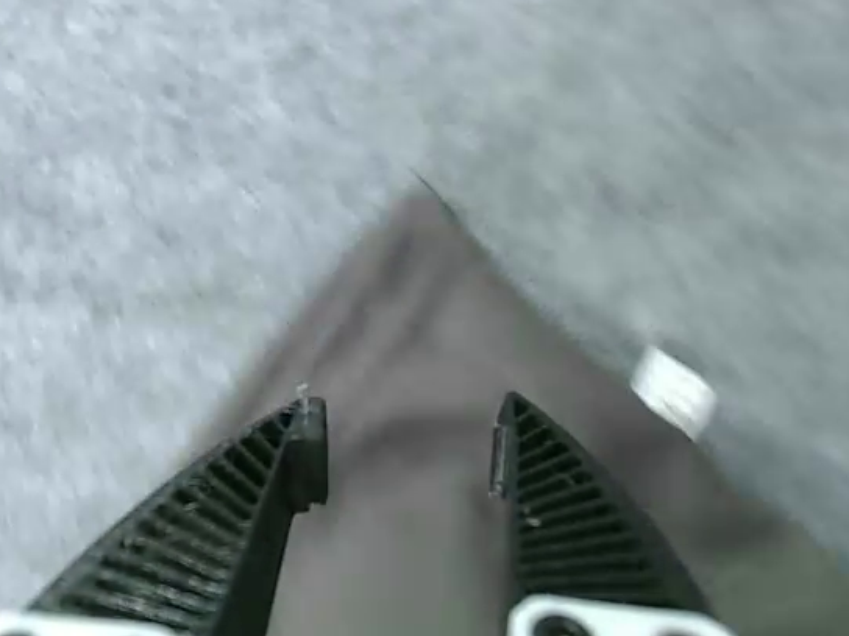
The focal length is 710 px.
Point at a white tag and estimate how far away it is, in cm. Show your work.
Location: (673, 390)
Edge pixels: (637, 364), (710, 417)
Apparent span = √((710 - 637)² + (417 - 364)²) = 90 px
True span ≈ 2.3 cm
Depth = focal length × true span / apparent span = 710 × 2.3 / 90 = 18.1 cm
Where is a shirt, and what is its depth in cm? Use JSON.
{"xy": [411, 331], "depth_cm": 16.9}
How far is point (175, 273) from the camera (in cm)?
16.8
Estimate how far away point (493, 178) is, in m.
0.158
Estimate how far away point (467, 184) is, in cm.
15.8
